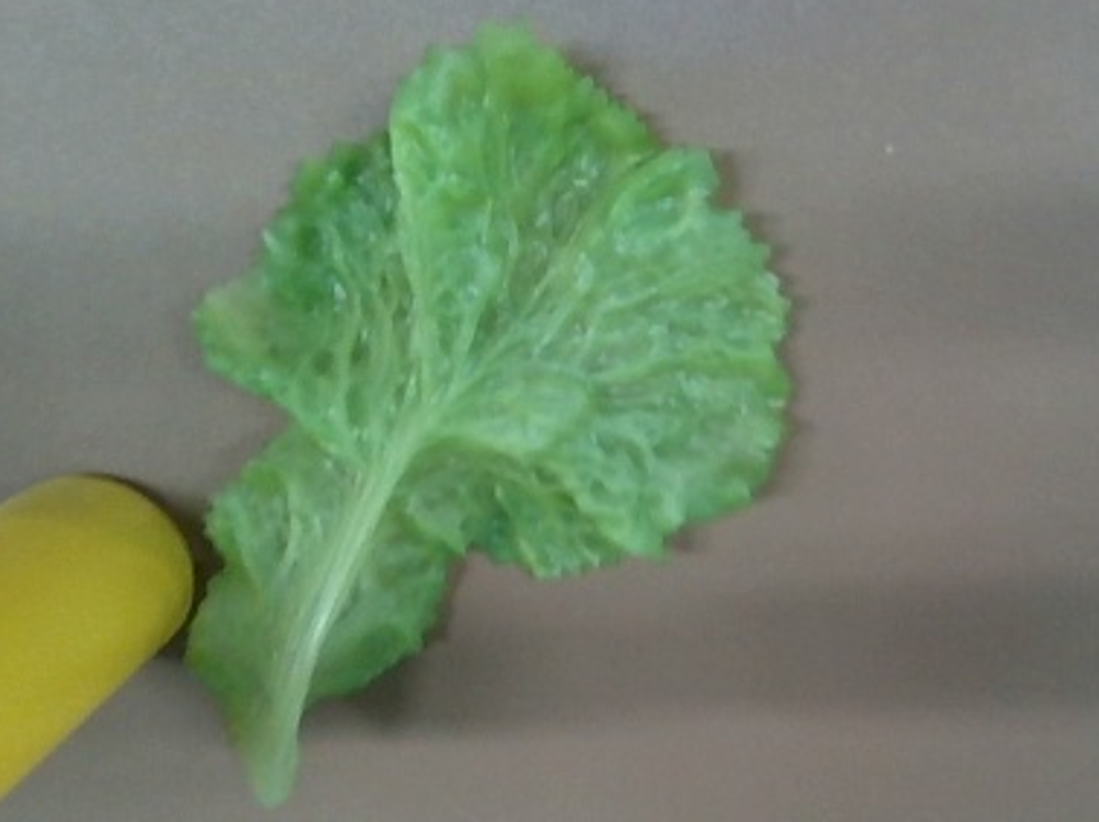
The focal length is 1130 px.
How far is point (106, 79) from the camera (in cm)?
23.6
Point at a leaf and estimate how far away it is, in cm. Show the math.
Position in the image: (507, 381)
Opposite edges: (208, 522), (720, 194)
Size in the image = sqrt((720 - 208)**2 + (522 - 194)**2) = 608 px
Physical size ~ 13.6 cm
Depth = focal length * physical size / size in the image = 1130 * 13.6 / 608 = 25.3 cm
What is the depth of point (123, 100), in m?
0.238
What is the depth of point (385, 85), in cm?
23.5
